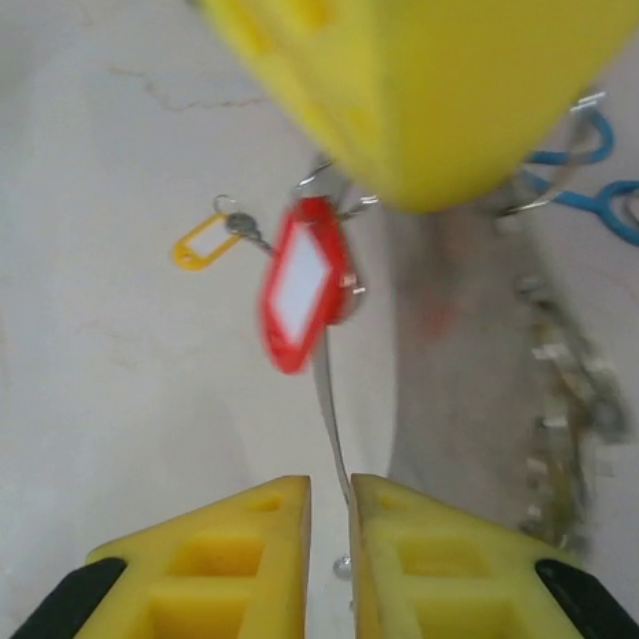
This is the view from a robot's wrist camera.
Suppose a robot must pull the yellow tag at (196, 251), not push it, so it lines up with the image centre. Which side of the yellow tag at (196, 251) should the gripper hold, left or right? Answer in JSON. Answer: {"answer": "right"}
After a horizontal flip of the picture, which one should I tell a viewer is the rightmost, the red tag at (303, 299) or the blue stethoscope? Answer in JSON. Answer: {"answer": "the red tag"}
If the arm adds an item to the right end of the row formed by the blue stethoscope and the red tag at (303, 299), which one does it go next to, the red tag at (303, 299) or the blue stethoscope? Answer in JSON. Answer: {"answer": "the blue stethoscope"}
Judging by the camera image, is 'the gripper is not to the right of the yellow tag at (196, 251)' true or false? Answer in JSON. Answer: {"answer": "false"}
When painting this scene from back to front, would the blue stethoscope be painted after the red tag at (303, 299)? Answer in JSON. Answer: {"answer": "no"}
